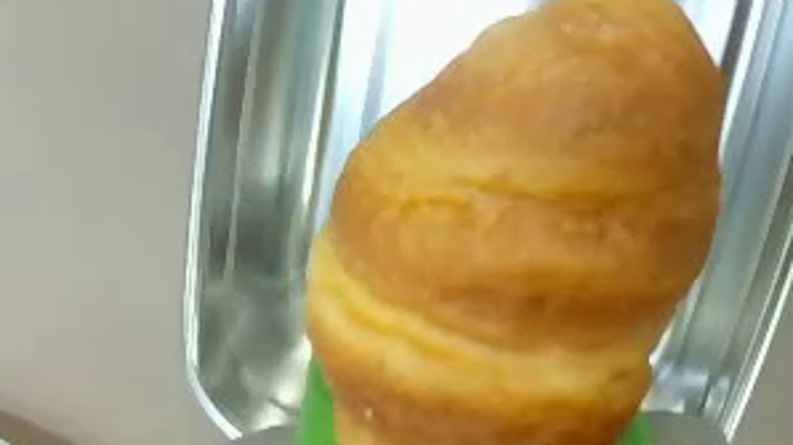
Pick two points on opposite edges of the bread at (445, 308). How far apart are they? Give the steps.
Real span ≈ 4.2 cm
Opposite edges: (310, 266), (648, 373)
Apparent span = √((648 − 310)² + (373 − 266)²) = 355 px
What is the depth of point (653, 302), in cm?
10.3
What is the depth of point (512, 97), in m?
0.100
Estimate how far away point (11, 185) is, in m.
0.281
